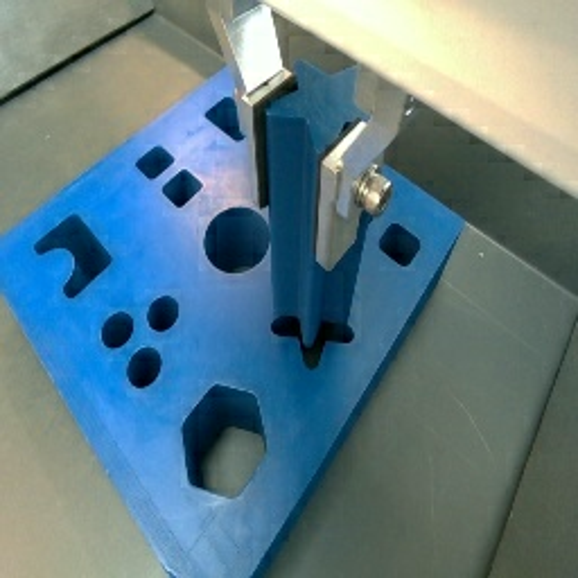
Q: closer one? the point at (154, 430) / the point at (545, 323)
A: The point at (154, 430)
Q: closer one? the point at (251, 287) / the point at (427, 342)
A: The point at (251, 287)
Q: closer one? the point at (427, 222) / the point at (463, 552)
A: The point at (463, 552)
